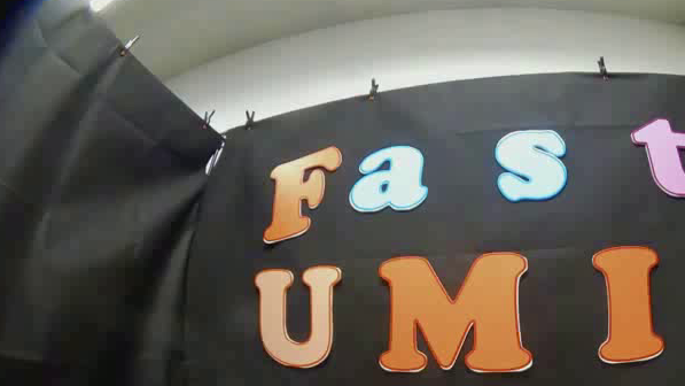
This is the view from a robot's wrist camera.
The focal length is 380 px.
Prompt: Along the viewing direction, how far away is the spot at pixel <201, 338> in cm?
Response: 104 centimeters

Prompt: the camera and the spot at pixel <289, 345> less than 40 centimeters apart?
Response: no

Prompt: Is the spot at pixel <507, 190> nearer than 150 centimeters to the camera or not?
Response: yes

